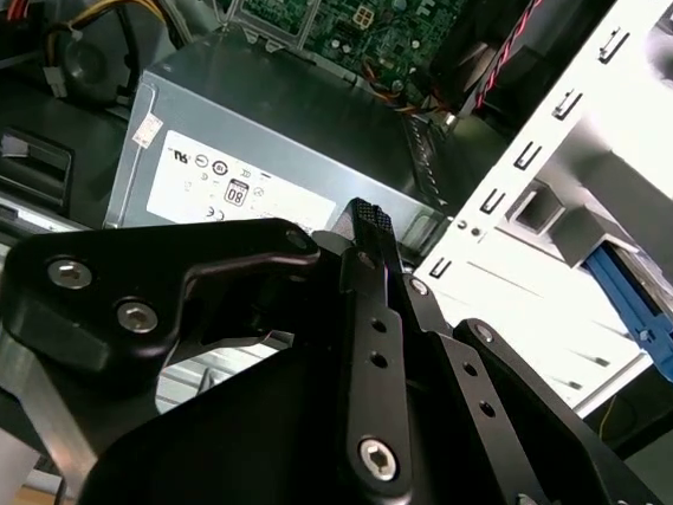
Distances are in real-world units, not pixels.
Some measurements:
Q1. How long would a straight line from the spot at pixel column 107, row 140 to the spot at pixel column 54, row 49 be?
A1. 6.7 centimetres

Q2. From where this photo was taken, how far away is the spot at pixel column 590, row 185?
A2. 35.5 centimetres

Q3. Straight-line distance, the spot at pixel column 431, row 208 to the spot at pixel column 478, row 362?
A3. 12.0 centimetres

